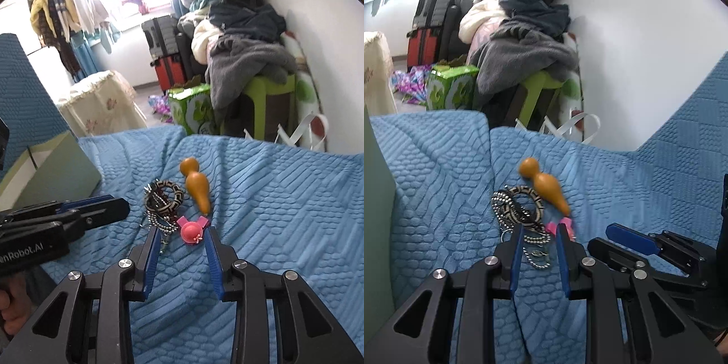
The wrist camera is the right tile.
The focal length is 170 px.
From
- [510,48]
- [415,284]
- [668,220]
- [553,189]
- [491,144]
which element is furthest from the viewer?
[510,48]

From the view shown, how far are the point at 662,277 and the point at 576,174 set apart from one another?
20.6cm

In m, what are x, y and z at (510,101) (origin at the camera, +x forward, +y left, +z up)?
(0.682, 0.150, 0.351)

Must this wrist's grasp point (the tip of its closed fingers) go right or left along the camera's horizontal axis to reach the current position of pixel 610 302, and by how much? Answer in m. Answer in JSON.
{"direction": "right", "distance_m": 0.030}

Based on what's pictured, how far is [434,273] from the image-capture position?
6.0 centimetres

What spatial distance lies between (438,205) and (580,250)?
5.77 inches

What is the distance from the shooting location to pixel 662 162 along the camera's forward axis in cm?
34.2

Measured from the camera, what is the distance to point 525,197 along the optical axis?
200mm

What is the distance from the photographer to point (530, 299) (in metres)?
0.137

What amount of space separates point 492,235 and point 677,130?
0.428 metres

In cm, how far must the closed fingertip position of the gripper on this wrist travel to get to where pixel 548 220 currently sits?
7.3

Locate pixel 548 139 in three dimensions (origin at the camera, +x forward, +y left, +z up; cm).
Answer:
(29.4, -0.4, 7.4)

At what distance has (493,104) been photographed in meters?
0.664

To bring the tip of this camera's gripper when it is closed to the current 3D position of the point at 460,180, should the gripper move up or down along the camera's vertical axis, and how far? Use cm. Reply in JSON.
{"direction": "up", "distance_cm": 3.8}

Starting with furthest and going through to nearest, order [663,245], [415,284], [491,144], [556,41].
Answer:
1. [556,41]
2. [491,144]
3. [663,245]
4. [415,284]

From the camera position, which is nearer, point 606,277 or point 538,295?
point 606,277

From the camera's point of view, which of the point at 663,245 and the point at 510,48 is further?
the point at 510,48

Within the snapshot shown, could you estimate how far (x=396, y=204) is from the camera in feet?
0.429

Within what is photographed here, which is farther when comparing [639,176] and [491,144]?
[639,176]

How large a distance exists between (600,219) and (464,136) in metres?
0.232

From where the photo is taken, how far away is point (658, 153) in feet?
1.145

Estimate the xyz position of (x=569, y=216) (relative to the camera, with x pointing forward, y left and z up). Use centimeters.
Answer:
(21.2, -3.0, -4.4)

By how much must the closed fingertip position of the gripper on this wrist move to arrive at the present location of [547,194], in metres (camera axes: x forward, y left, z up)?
(0.072, -0.007, 0.022)

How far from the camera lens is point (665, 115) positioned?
38.9cm

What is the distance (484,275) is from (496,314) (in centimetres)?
9.5

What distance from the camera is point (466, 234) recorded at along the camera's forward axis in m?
0.148

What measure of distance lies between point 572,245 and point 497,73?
21.31 inches
